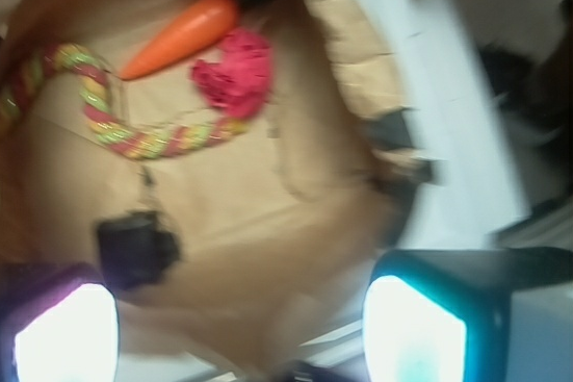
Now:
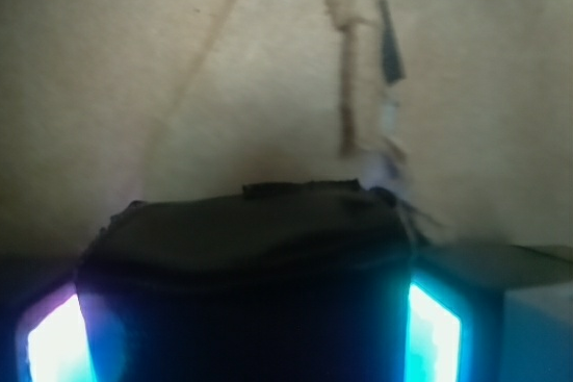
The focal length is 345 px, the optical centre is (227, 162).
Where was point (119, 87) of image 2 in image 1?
[86, 192]
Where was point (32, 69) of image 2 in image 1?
[63, 189]
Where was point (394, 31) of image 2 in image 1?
[151, 173]
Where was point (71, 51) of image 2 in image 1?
[74, 184]
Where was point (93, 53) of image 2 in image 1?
[79, 184]
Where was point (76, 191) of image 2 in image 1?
[75, 220]
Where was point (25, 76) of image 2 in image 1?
[61, 190]
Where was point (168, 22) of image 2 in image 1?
[98, 175]
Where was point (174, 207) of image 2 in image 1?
[102, 221]
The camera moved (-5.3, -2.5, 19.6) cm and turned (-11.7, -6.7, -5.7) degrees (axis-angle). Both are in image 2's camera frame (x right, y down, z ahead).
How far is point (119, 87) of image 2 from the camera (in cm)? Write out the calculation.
In image 1: (86, 192)
Lens distortion: small
Corrected for the turn = (86, 192) rotated by (11.7, 6.7, 5.7) degrees = (132, 110)
Shift in y = 110 − 87 = 23 px
Pixels from centre = 110 − 162 = -52 px
Depth = (focal length × move down − pixels from centre × move ahead) / shift = (345 × (-2.5) − (-52) × 19.6) / 23 = (-862.5 − (-1019.2)) / 23 = 156.7 / 23 = 6.8 cm
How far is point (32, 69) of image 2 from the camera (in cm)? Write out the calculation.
In image 1: (63, 189)
Lens distortion: too large to triangulate
Depth ≈ 6.2 cm
